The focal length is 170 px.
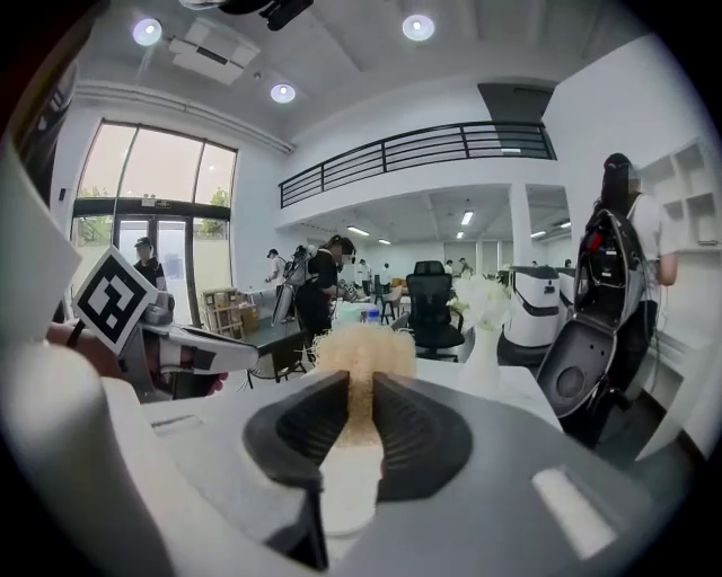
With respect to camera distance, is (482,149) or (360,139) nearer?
(482,149)

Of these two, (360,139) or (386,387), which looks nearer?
(386,387)

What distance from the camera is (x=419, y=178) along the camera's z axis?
8.254 feet

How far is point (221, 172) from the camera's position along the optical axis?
282.3 centimetres

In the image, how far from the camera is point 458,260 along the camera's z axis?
17.439 ft

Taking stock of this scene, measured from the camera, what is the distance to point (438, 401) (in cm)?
6.1

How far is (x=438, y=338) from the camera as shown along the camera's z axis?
1430 millimetres

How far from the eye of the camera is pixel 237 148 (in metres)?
2.829

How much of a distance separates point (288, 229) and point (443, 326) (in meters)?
4.284

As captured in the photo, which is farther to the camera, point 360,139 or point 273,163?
point 273,163

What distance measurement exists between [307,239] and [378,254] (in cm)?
251.3

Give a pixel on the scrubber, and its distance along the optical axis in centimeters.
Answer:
[363,351], 11.8 centimeters

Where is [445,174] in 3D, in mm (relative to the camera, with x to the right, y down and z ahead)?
(1355, -1854, 2321)

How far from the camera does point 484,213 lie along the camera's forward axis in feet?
11.377

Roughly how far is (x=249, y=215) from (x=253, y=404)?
448.7cm

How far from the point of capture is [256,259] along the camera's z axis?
3539 millimetres

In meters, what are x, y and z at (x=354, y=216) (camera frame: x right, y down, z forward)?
(-0.203, -1.853, 4.291)

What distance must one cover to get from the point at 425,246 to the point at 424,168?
3.389m
